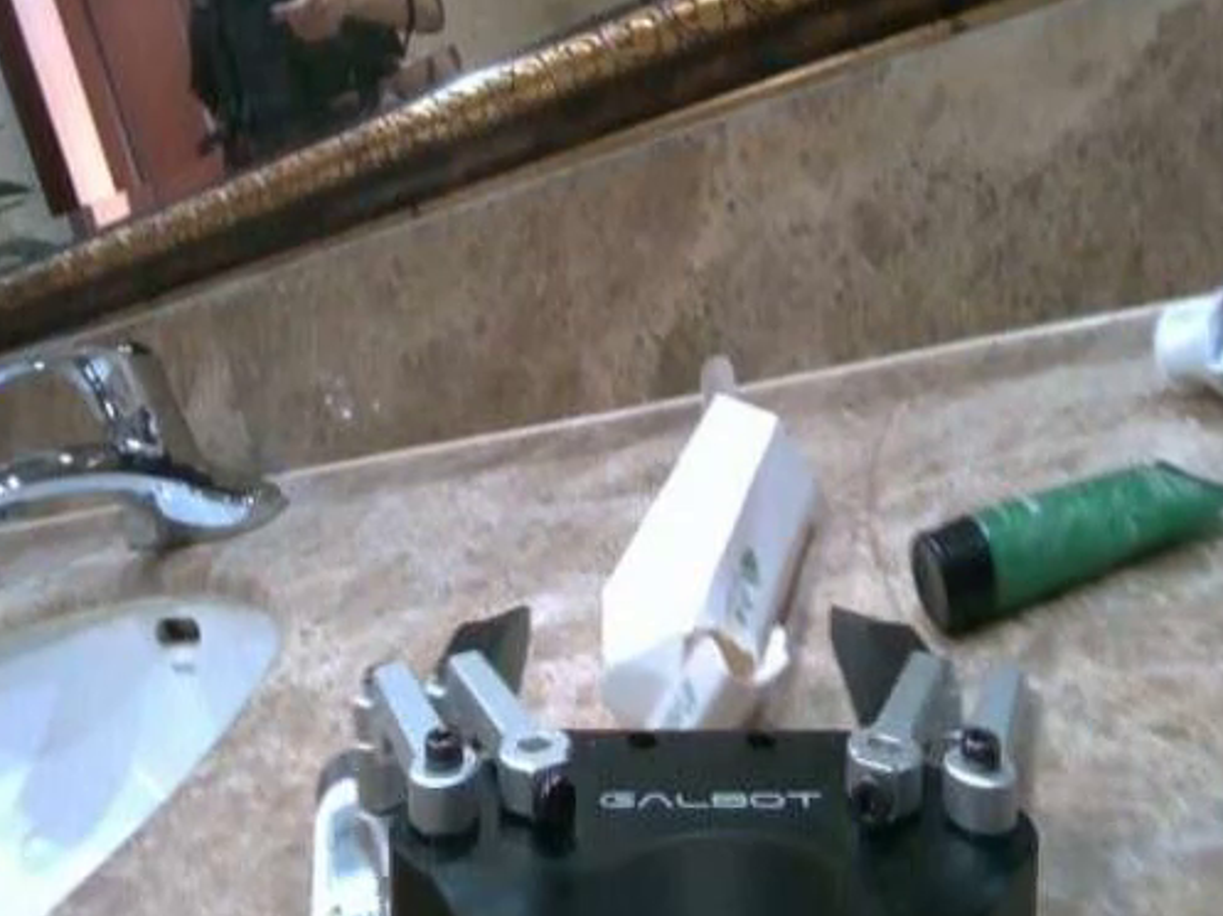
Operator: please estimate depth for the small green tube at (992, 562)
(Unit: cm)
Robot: Approximately 24.5 cm.
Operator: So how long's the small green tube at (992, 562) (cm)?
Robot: Approximately 9.4 cm.
